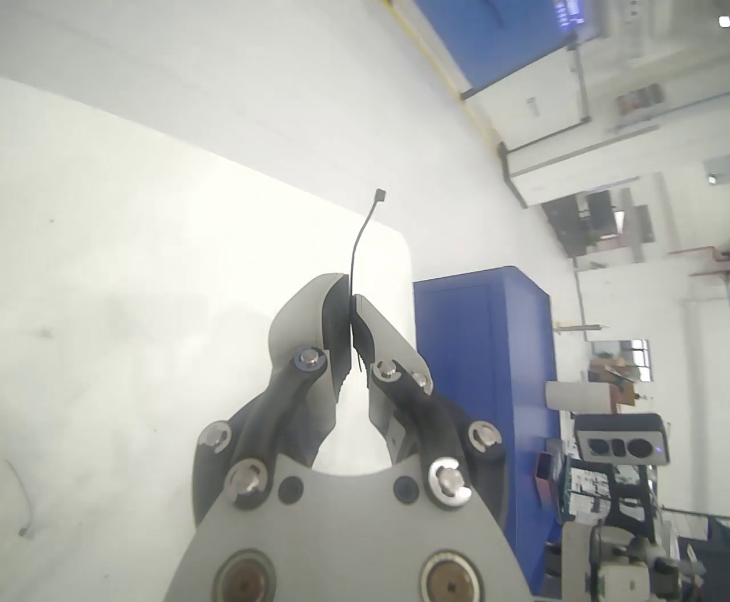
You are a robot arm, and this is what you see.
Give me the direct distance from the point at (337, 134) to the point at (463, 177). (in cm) 182.7 centimetres
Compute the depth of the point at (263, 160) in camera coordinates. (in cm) 110.0 centimetres
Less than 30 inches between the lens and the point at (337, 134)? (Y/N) N
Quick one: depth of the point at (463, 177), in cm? 276.5 centimetres
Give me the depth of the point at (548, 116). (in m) 3.234 metres
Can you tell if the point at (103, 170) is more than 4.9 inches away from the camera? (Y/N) Y
